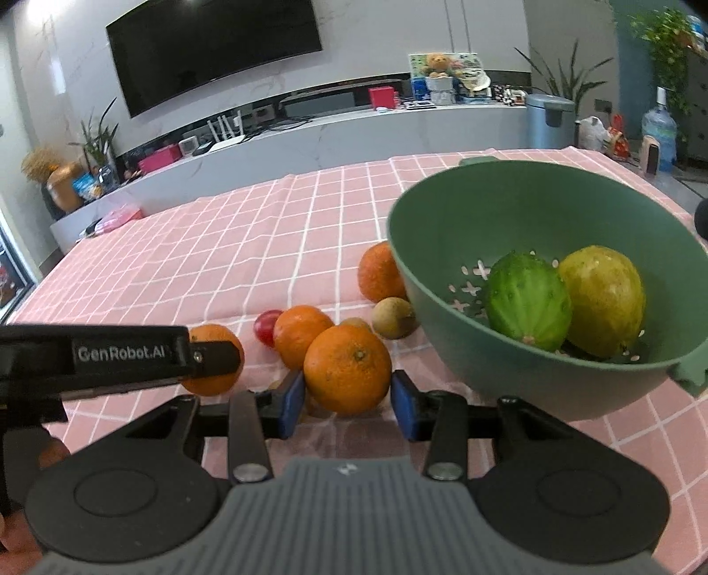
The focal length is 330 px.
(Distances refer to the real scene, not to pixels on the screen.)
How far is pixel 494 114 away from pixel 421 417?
5.819 ft

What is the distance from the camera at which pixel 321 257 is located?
1.007 ft

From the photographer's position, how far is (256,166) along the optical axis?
1.613 metres

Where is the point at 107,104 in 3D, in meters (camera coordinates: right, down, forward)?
(-1.633, -1.308, 1.473)

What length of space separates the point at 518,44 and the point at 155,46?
82.49 inches

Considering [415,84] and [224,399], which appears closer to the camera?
[224,399]

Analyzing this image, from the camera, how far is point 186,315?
276 millimetres

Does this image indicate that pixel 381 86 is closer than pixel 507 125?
No

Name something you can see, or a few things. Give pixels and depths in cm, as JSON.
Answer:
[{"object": "smooth orange", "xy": [348, 369], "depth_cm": 13.4}, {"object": "yellow fruit", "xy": [602, 301], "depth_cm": 13.8}, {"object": "green fruit", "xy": [527, 305], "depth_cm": 9.9}, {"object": "green colander bowl", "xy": [443, 248], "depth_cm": 22.5}, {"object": "bin", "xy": [549, 120], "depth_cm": 109.8}]

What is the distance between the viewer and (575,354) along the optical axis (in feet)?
0.556

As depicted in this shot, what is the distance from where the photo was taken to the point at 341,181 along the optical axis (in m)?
0.459

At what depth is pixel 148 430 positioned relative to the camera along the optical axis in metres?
0.071

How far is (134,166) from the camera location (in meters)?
1.821

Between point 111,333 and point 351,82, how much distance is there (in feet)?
6.319

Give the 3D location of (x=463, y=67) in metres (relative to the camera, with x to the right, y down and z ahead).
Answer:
(0.615, -1.264, 1.402)

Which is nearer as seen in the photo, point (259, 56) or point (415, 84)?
point (259, 56)

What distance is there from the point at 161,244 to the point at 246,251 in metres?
0.180

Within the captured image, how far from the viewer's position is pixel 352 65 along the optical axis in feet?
4.860
